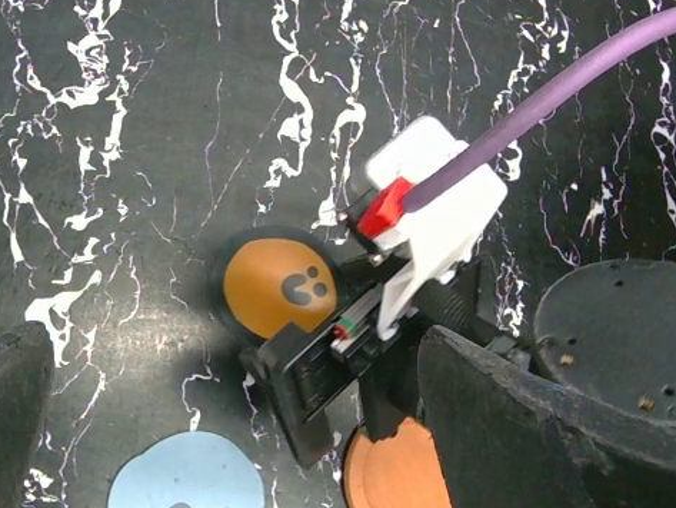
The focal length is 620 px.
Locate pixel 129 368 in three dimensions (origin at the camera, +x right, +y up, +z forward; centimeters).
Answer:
(-12.0, -6.6, 34.3)

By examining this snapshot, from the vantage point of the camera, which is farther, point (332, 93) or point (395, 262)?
point (332, 93)

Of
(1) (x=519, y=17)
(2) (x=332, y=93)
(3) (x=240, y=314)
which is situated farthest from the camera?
(1) (x=519, y=17)

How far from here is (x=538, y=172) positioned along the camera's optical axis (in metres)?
0.496

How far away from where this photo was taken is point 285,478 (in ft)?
1.215

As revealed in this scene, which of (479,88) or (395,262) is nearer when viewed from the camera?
(395,262)

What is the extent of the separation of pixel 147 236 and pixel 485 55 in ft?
0.977

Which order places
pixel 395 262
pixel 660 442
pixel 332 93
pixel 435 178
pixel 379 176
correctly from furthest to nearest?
pixel 332 93
pixel 395 262
pixel 379 176
pixel 435 178
pixel 660 442

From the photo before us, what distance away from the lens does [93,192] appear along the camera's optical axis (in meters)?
0.352

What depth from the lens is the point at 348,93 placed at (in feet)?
1.438

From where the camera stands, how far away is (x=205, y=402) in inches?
14.09

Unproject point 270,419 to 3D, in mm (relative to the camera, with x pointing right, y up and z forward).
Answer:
(-41, -101, 373)

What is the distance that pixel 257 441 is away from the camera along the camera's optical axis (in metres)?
0.367

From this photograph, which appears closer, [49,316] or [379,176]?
[379,176]

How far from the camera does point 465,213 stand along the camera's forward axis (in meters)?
0.237

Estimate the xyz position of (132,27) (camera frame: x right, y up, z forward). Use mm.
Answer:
(-131, 144, 381)

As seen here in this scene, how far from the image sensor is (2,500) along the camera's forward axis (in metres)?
0.110

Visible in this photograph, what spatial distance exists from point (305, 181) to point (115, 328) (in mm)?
156

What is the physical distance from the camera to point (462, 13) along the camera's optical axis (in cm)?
49.4

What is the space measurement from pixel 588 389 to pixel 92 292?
0.265 m

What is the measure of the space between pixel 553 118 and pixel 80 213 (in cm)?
36.7

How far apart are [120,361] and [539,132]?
14.04 inches

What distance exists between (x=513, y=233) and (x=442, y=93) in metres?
0.115
